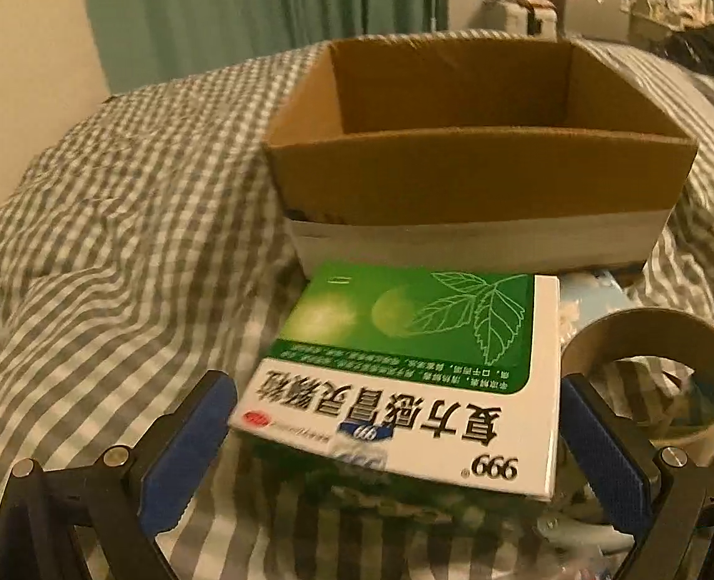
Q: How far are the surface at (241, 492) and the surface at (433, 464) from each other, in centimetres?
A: 8.8 cm
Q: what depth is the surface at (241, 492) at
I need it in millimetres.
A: 137 mm
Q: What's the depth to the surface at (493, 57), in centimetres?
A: 25.8 cm
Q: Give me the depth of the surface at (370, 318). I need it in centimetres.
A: 13.0 cm
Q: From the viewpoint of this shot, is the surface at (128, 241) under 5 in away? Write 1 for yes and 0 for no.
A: 0
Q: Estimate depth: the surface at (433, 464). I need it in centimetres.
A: 9.3 cm
